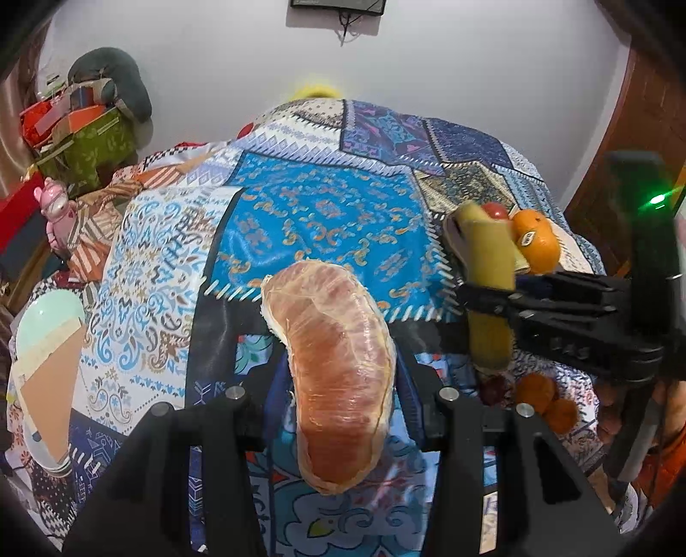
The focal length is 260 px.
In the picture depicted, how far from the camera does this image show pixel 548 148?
1.268m

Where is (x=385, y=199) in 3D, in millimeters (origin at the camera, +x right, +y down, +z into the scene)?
(52, -97, 320)

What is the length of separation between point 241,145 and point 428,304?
329mm

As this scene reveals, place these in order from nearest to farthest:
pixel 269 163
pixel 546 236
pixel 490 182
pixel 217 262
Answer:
pixel 217 262, pixel 546 236, pixel 269 163, pixel 490 182

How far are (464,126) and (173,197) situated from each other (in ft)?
2.140

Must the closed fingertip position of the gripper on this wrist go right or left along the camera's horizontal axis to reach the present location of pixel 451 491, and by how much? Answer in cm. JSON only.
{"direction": "right", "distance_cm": 2.4}

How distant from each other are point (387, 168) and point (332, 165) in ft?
0.318

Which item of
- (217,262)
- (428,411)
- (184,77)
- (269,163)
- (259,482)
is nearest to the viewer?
(428,411)

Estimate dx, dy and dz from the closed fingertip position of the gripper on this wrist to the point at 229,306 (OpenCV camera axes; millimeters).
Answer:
(-84, -13, 50)

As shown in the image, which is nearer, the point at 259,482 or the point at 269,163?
the point at 259,482

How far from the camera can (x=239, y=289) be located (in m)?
0.190

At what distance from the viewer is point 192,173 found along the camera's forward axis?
281mm

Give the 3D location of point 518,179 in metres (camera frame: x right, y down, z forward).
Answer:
(0.392, -0.217, 0.467)

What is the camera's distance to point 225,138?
111.5 cm

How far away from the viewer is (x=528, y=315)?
0.371 feet

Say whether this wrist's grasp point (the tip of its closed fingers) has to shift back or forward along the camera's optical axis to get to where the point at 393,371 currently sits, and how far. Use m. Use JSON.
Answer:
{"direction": "back", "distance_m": 0.031}

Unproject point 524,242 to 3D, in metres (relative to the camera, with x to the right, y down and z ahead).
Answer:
(0.193, -0.036, 0.233)

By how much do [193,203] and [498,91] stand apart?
1596 mm

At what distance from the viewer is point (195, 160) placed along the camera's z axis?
0.560 metres

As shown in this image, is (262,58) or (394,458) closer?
(394,458)

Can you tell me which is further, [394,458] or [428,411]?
[394,458]

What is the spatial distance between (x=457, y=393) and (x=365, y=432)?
0.037m

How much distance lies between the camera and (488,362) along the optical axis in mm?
165

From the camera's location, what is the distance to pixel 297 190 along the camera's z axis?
0.271m

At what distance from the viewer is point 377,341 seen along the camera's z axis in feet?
0.329

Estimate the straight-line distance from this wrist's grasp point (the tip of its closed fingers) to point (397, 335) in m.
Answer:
0.079

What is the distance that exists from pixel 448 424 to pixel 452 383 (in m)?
0.123
